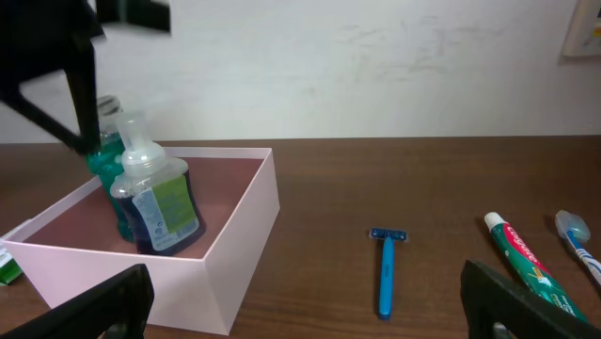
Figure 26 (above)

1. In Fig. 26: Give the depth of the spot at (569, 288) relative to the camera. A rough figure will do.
Maybe 282 mm.
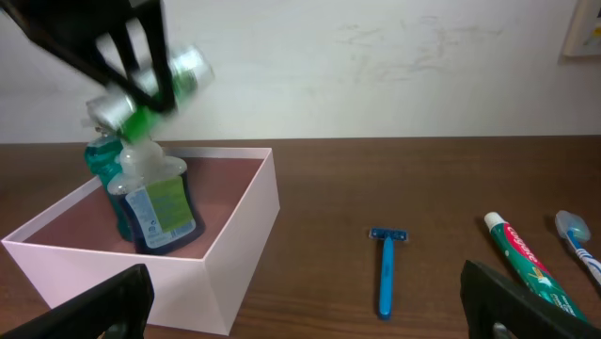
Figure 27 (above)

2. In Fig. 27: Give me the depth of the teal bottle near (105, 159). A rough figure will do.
Estimated at 328 mm.
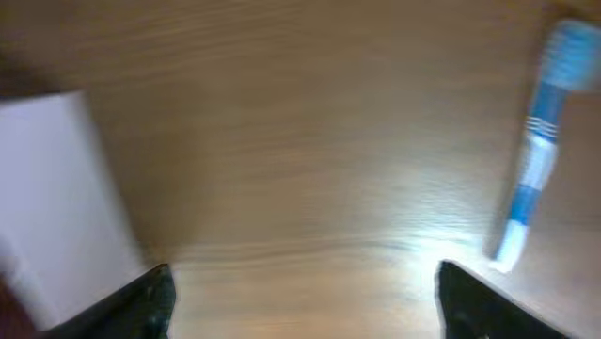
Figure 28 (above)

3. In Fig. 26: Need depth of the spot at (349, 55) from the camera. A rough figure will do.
544 mm, roughly.
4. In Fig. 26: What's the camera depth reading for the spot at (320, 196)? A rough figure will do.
That's 446 mm.
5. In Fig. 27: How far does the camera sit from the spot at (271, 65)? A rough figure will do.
Around 573 mm.
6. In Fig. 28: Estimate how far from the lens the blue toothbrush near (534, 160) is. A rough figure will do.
Roughly 228 mm.
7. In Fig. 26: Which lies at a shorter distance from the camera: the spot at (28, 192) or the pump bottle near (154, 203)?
the pump bottle near (154, 203)
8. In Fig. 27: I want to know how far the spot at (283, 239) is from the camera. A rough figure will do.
I'd estimate 368 mm.
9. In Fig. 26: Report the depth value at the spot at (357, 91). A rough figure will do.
574 mm or so.
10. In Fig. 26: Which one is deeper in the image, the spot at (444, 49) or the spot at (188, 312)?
Farther: the spot at (444, 49)
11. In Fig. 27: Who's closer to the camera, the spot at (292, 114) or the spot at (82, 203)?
The spot at (82, 203) is nearer.
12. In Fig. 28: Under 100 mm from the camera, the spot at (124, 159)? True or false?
False.
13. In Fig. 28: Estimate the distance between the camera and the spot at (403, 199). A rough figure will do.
Depth: 245 mm.
